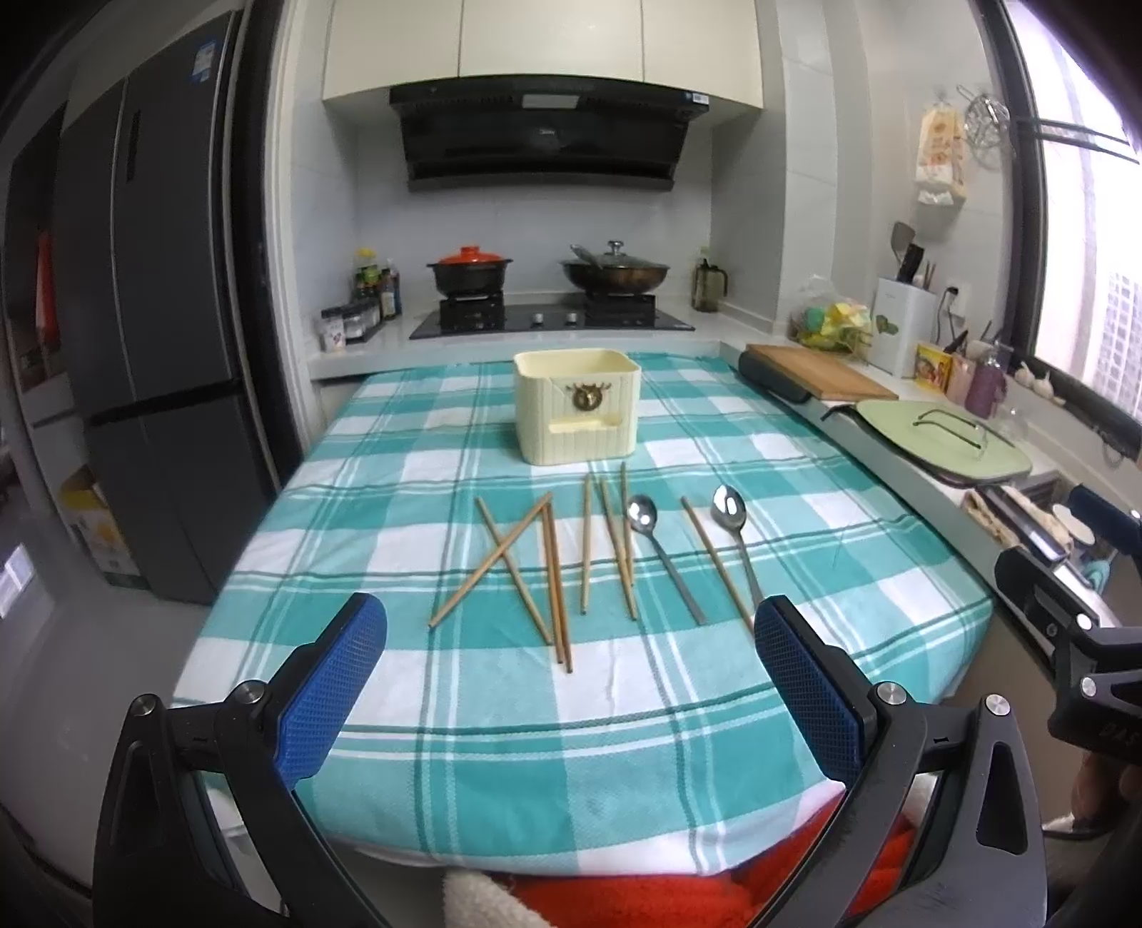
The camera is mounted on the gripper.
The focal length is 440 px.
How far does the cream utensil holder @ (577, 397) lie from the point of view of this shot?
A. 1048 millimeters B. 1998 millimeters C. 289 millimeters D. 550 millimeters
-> D
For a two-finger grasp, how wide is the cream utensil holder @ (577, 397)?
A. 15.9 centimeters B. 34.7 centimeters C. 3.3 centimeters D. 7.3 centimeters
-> A
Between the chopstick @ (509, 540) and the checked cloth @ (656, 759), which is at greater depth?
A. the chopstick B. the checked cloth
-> A
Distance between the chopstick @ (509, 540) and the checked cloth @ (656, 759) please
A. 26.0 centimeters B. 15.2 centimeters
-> A
